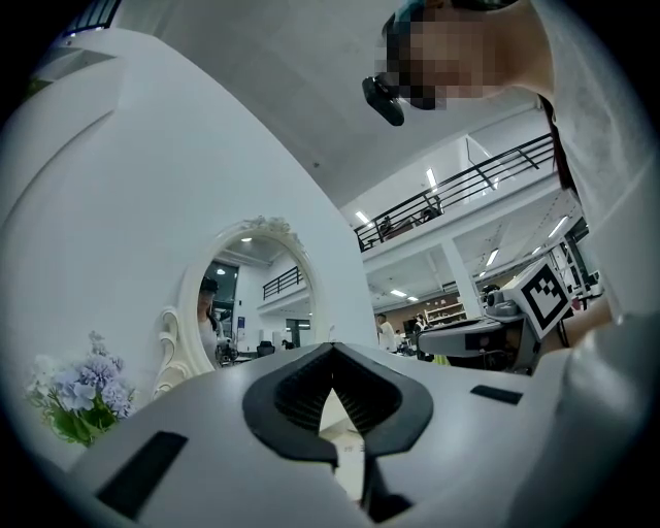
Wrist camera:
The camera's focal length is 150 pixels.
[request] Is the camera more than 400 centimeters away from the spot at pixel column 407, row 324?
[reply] Yes
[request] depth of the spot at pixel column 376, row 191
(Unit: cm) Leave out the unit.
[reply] 445
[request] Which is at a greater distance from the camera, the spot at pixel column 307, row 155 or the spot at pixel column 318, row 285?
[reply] spot at pixel column 307, row 155
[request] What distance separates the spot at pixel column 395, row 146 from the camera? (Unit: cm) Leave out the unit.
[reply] 342
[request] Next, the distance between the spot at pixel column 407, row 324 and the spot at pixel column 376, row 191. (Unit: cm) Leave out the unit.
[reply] 592
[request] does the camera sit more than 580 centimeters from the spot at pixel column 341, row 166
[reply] No
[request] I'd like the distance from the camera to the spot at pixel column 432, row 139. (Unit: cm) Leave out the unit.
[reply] 306
